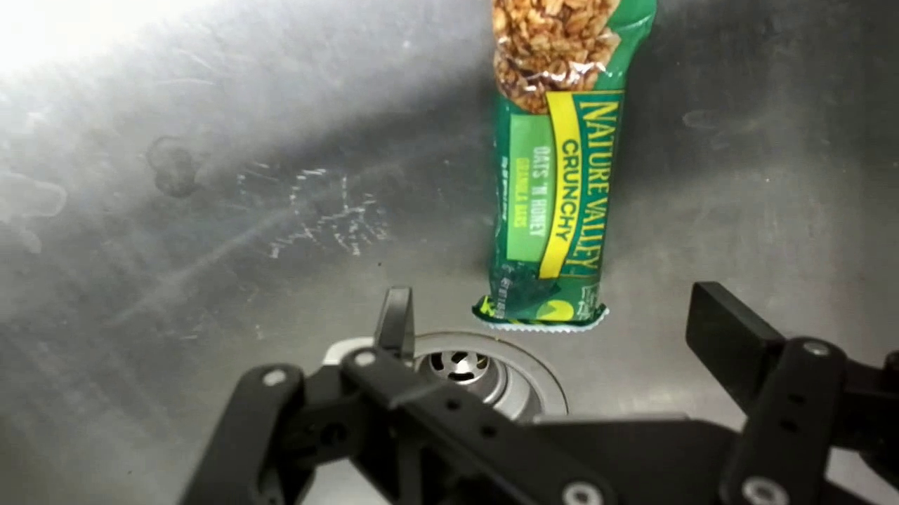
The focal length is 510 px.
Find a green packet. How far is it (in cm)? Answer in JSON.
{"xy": [557, 114], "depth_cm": 16.2}
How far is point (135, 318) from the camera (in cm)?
23.0
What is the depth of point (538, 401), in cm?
26.3
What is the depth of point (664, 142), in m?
0.19
